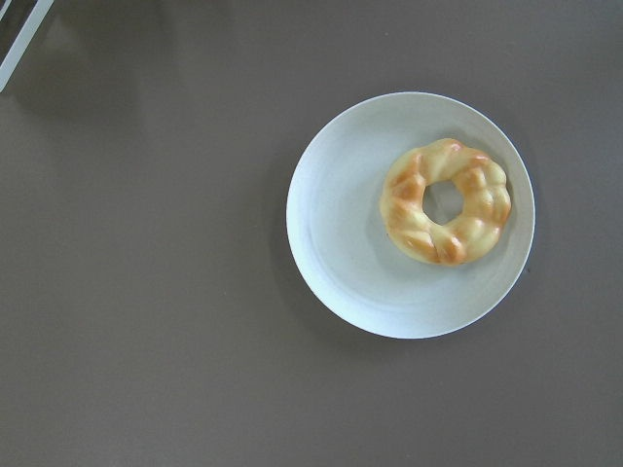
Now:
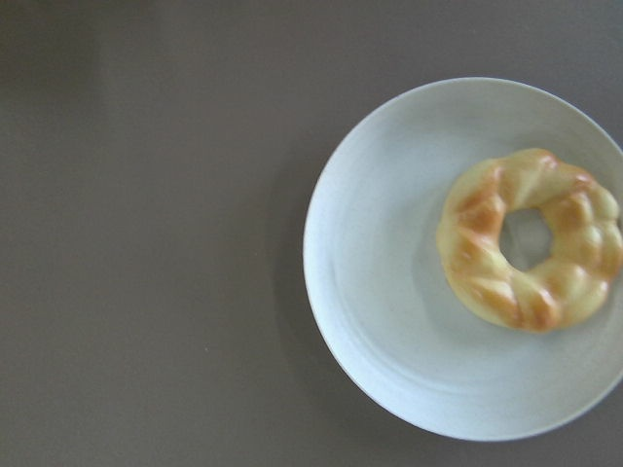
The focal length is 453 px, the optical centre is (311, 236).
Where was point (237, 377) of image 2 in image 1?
[248, 312]
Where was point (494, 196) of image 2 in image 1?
[416, 174]
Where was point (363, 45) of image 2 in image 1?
[323, 72]
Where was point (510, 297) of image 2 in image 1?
[429, 242]
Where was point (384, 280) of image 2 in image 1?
[347, 239]
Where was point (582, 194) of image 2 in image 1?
[478, 168]
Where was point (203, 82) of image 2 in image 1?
[211, 107]
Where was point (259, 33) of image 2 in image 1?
[248, 69]
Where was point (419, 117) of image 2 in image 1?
[364, 122]
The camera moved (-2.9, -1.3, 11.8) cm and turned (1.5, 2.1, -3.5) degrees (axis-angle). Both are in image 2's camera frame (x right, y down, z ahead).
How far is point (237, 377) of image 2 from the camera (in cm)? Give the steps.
Match in image 1: (248, 312)
Lens distortion: small
Corrected for the turn = (248, 312) rotated by (-1.5, -2.1, 3.5) degrees = (226, 320)
Disparity in y = 320 − 377 = -57 px
Pixels from centre = 320 − 236 = 84 px
Depth = (focal length × move down − pixels from centre × move ahead) / disparity = (453 × (-1.3) − 84 × 11.8) / (-57) = (-588.9 − 991.2) / (-57) = -1580.1 / (-57) = 27.7 cm
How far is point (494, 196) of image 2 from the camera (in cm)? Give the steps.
Match in image 1: (416, 174)
Lens distortion: small
Corrected for the turn = (416, 174) rotated by (-1.5, -2.1, 3.5) degrees = (402, 192)
Disparity in x = 402 − 494 = -92 px
Pixels from centre = 402 − 311 = 91 px
Depth = (focal length × move right − pixels from centre × move ahead) / disparity = (453 × (-2.9) − 91 × 11.8) / (-92) = (-1313.7 − 1073.8) / (-92) = -2387.5 / (-92) = 26.0 cm
